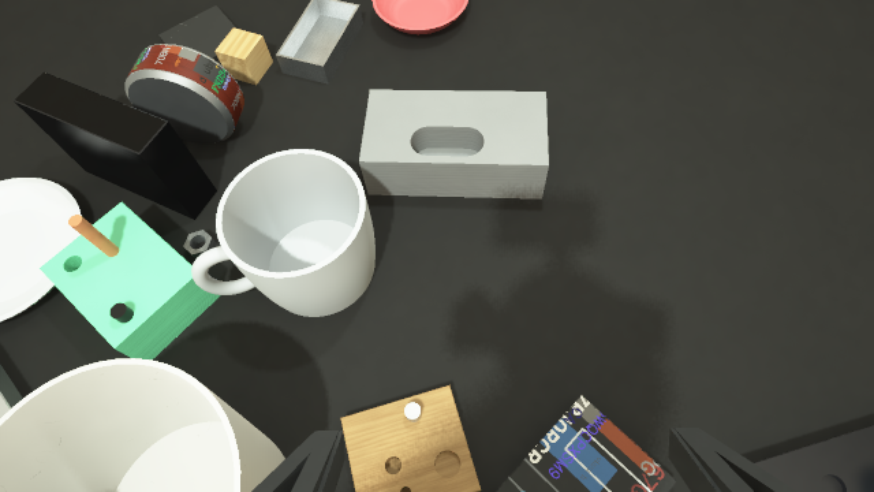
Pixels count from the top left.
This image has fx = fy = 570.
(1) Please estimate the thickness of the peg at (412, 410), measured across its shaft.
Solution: 1.0 cm
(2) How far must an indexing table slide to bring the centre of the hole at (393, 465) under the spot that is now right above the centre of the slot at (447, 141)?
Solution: 22.6 cm
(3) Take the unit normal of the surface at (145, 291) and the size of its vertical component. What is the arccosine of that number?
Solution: 0 degrees
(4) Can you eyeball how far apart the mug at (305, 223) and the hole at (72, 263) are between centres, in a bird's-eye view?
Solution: 16.5 cm
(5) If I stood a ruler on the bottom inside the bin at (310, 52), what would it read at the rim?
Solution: 2.0 cm
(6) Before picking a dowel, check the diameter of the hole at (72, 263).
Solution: 1.3 cm
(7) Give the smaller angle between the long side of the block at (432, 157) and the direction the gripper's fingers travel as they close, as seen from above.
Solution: 4 degrees
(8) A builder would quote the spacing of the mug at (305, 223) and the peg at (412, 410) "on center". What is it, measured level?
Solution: 13.7 cm
